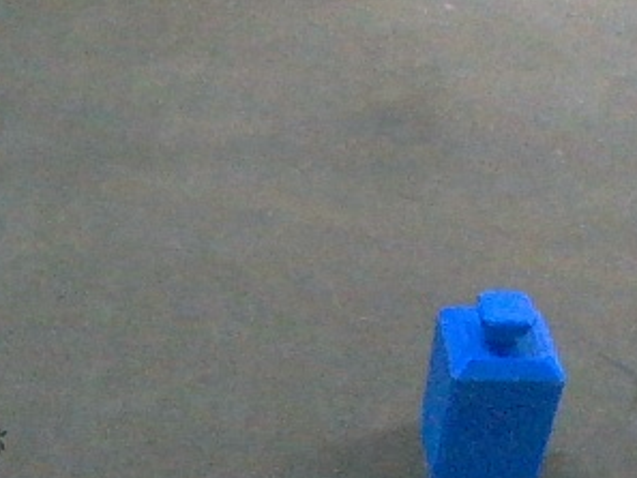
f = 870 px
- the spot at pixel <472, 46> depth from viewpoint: 36in.
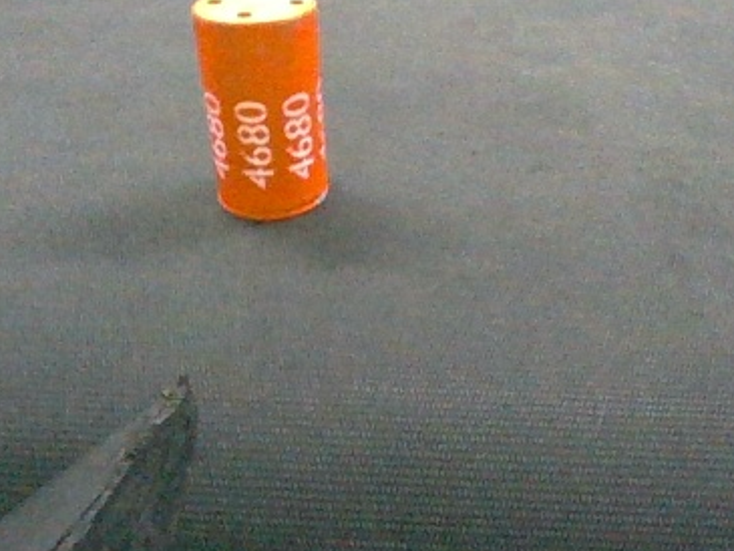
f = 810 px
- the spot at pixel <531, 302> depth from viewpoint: 11in.
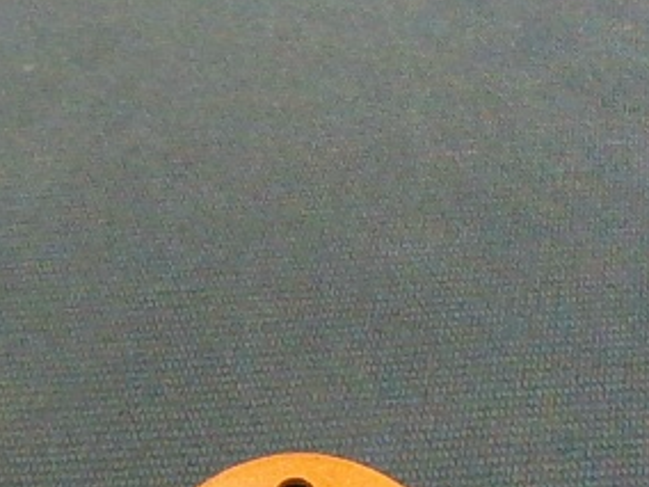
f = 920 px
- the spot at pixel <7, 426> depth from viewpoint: 8in.
